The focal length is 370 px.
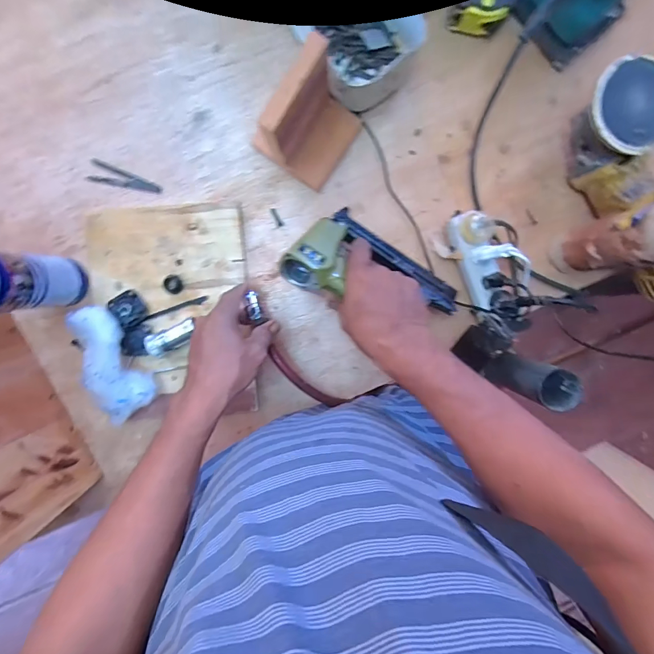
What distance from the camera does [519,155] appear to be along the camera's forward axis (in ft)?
1.612

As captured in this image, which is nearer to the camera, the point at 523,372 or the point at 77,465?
the point at 523,372

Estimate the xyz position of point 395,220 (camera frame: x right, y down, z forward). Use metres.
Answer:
(0.090, -0.142, 0.494)

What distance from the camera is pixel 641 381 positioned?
4.176 ft

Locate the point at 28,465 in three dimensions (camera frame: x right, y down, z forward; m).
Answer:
(-0.346, 0.160, 0.431)

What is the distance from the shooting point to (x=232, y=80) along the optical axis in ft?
1.537

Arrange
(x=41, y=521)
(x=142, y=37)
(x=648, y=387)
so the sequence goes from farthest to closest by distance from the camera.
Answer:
(x=648, y=387), (x=142, y=37), (x=41, y=521)

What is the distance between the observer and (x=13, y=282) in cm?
38.5

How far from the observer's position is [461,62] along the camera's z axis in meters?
0.476

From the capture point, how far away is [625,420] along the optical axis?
4.292 feet

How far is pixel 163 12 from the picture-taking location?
1.525 feet

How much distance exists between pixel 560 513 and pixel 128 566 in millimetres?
332

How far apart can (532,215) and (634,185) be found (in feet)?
0.348

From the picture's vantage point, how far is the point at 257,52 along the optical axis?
464 mm

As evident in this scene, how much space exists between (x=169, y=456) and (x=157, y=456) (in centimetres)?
1.2

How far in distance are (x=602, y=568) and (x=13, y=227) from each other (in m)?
0.708

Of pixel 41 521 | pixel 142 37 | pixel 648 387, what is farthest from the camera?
pixel 648 387

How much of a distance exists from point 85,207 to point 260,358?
32.6 cm

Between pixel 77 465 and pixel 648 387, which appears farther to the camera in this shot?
pixel 648 387

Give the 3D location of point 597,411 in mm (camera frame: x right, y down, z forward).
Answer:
(956, 299, 1316)

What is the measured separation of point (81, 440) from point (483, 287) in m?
0.584

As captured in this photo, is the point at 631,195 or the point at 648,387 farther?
the point at 648,387

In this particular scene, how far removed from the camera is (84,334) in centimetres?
46.5
